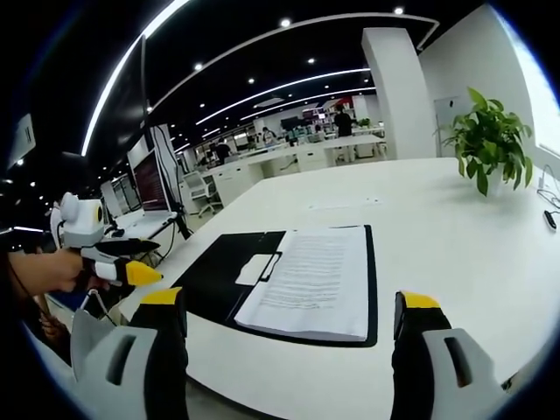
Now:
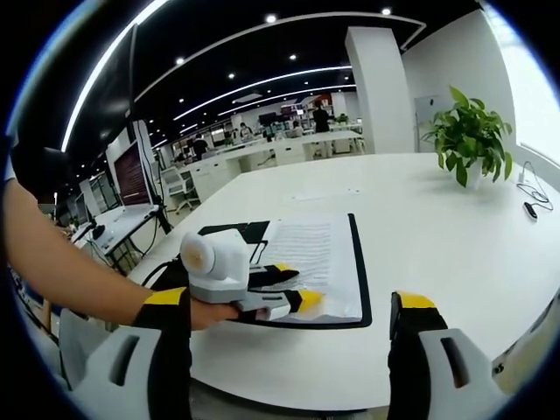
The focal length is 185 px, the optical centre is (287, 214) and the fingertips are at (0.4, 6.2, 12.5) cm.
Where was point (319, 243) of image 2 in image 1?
[333, 256]
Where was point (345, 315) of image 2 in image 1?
[351, 333]
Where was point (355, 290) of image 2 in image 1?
[364, 307]
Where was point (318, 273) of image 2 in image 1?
[328, 288]
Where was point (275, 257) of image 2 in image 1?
[287, 269]
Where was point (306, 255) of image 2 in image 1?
[319, 268]
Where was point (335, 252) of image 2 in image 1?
[348, 266]
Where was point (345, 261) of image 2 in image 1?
[357, 276]
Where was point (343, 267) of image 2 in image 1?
[354, 282]
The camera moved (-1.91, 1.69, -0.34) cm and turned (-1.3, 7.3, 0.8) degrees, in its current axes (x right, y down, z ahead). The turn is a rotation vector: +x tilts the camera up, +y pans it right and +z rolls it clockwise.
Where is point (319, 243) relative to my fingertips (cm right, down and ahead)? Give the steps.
In image 1: (333, 256)
Lens distortion: too large to triangulate
Depth by eye ≈ 38.2 cm
Right of the camera ≈ 6.8 cm
Down from the camera ≈ 6.0 cm
Offset = (right, down, depth) - fingertips = (6.8, 6.0, 38.2) - (0.4, 6.2, 12.5) = (6.4, -0.2, 25.7) cm
Between the fingers? no
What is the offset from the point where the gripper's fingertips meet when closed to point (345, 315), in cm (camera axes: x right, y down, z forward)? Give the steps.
In image 1: (351, 333)
Lens distortion: too large to triangulate
Depth by eye ≈ 21.9 cm
Right of the camera ≈ 8.0 cm
Down from the camera ≈ 13.8 cm
Offset = (right, down, depth) - fingertips = (8.0, 13.8, 21.9) - (0.4, 6.2, 12.5) = (7.6, 7.6, 9.4) cm
Between the fingers? no
